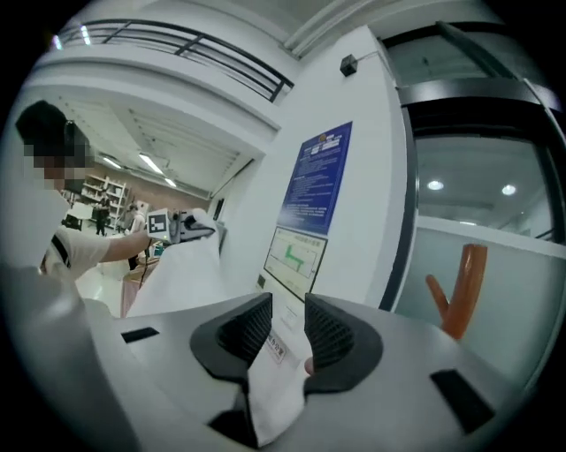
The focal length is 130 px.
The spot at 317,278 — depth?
About 377 millimetres from the camera.

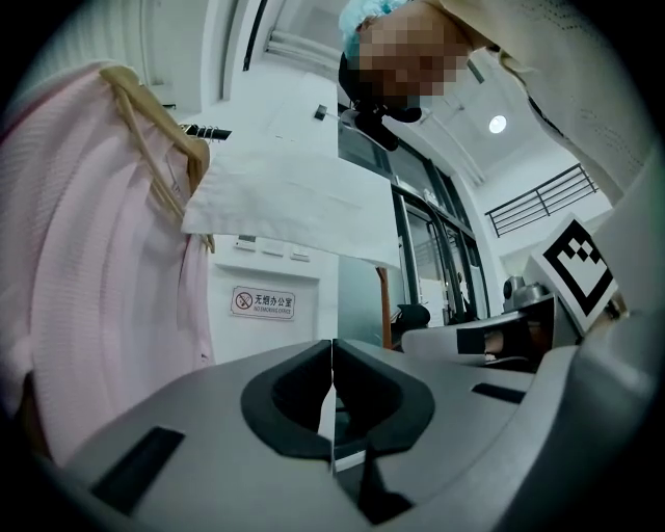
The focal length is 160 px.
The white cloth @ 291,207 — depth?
About 252 millimetres from the camera.

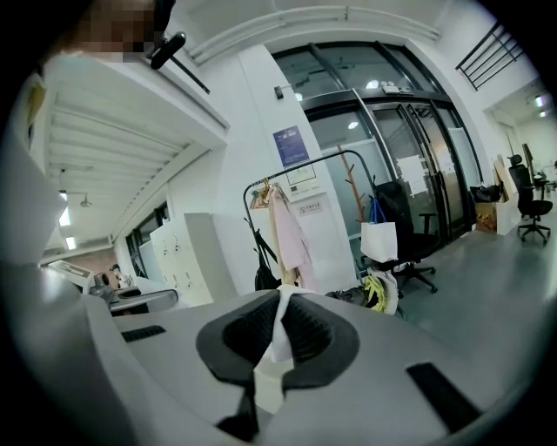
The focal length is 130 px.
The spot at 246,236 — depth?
About 1587 millimetres from the camera.

